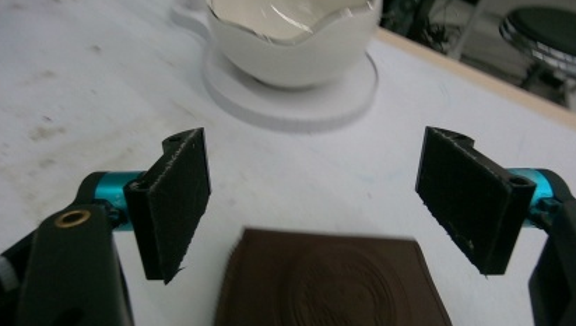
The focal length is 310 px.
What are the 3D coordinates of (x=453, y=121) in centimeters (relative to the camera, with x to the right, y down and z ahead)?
(15.3, -3.9, 27.9)

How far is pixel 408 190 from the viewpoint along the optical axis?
0.22 metres

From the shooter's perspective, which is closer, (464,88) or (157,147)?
(157,147)

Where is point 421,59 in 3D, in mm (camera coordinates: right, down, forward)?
(154, -119, 349)

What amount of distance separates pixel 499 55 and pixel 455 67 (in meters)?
1.80

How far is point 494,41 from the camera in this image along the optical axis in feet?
6.03

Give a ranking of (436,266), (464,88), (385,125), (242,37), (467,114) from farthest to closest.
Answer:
(464,88) > (467,114) > (385,125) > (242,37) > (436,266)

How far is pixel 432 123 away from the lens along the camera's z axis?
0.27 m

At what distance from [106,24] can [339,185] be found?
0.30 m

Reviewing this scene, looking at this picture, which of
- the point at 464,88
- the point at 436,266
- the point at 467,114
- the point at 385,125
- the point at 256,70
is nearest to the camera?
the point at 436,266

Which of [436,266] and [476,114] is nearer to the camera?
[436,266]

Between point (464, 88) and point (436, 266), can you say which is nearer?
point (436, 266)

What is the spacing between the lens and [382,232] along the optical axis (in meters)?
0.20

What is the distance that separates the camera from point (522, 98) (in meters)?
0.32

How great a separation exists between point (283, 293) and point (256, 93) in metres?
0.17

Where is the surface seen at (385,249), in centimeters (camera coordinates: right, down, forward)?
(5.1, 4.6, 16.0)

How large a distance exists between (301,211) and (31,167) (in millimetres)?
181

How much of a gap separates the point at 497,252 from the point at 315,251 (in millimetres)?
98

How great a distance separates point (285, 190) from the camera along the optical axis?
8.25 inches

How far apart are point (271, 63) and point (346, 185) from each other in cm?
10.2

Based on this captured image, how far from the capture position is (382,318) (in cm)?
13.7

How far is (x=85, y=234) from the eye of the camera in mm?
62

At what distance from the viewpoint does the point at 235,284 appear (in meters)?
0.14
